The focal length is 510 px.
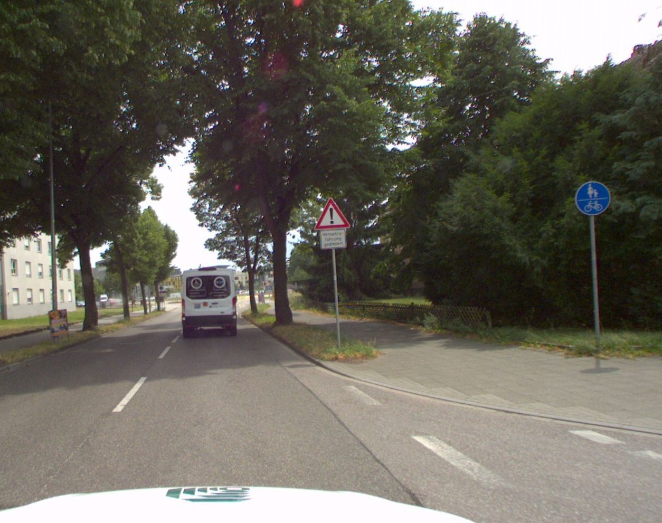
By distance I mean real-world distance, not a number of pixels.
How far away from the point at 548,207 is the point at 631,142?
6.94 feet

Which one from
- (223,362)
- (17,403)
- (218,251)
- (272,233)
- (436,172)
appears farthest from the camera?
(218,251)

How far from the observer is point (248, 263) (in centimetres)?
3287

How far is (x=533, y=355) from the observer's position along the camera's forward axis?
1070 cm

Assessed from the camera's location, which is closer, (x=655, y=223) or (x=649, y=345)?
(x=649, y=345)

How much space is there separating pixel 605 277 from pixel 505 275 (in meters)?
3.72

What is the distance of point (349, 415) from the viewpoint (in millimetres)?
6386

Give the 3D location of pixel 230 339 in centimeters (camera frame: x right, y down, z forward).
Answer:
(-361, 269, 1766)

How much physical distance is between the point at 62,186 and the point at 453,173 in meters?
16.1

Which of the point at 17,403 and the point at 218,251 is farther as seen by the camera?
the point at 218,251

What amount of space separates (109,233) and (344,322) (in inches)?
462

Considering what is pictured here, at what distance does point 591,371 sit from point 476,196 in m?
6.78

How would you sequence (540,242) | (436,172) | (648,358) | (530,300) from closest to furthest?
(648,358)
(540,242)
(530,300)
(436,172)

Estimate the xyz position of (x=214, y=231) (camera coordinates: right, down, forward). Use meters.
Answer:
(-7.88, -2.00, 33.38)

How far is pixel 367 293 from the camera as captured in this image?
4899cm

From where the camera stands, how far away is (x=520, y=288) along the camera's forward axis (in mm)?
15766

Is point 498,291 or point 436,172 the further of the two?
point 436,172

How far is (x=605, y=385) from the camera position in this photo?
26.7 feet

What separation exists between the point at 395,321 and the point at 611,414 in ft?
41.4

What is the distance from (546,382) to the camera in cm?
840

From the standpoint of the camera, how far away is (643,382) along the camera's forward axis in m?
8.19

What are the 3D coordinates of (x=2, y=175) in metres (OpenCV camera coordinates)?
(-7.86, -2.11, 10.93)

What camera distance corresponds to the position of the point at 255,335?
1901 centimetres
